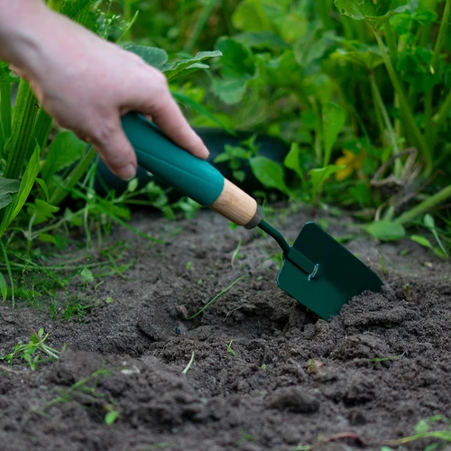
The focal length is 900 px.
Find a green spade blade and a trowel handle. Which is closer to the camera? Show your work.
Green spade blade: at (328, 273), depth ≈ 72.8 cm
Trowel handle: at (188, 172), depth ≈ 63.6 cm
Comparison: 63.6 < 72.8
Answer: trowel handle
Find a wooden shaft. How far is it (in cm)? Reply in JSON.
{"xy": [237, 206], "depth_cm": 66.9}
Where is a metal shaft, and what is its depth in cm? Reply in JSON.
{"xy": [290, 251], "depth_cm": 72.1}
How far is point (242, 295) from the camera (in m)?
0.747
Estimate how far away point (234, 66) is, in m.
0.924
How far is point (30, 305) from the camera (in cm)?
71.6
